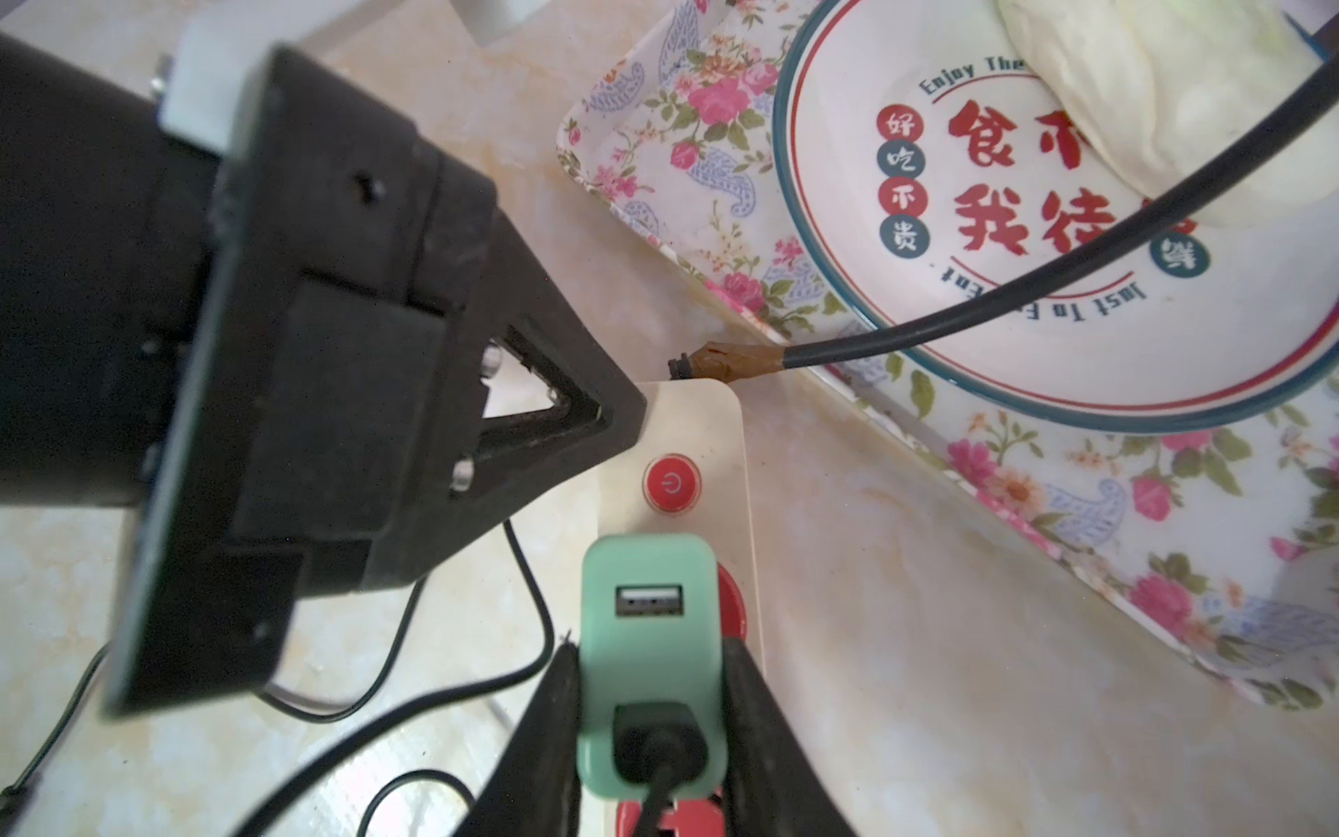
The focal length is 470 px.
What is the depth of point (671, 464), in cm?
14.3
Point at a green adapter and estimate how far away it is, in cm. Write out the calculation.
Pixel: (648, 577)
Endpoints: (580, 667), (721, 666)
Apparent size = √((721 - 580)² + (667 - 666)²) = 141 px
Real size ≈ 2.6 cm
Distance = focal length · real size / apparent size = 470 · 2.6 / 141 = 8.7 cm
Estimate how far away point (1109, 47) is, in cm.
16.0
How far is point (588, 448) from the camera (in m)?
0.124
